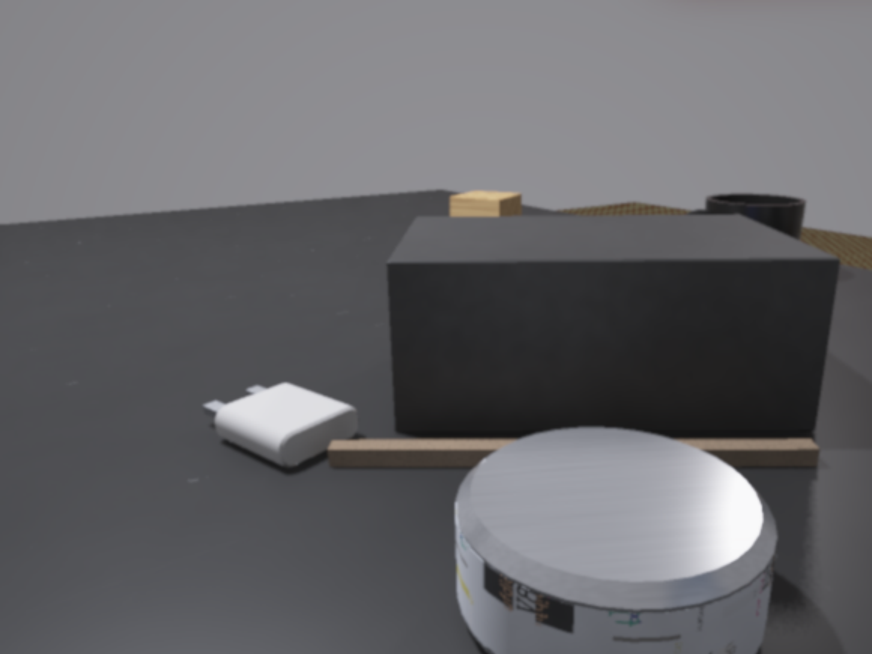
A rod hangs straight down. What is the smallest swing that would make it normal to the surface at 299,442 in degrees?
90°
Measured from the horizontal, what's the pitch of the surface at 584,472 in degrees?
0°
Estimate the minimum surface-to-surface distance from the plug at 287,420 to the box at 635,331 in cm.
1.5 centimeters
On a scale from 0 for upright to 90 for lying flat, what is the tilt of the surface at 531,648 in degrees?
0°
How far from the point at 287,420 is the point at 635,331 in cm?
14.6 centimeters
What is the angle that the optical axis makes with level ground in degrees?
18°
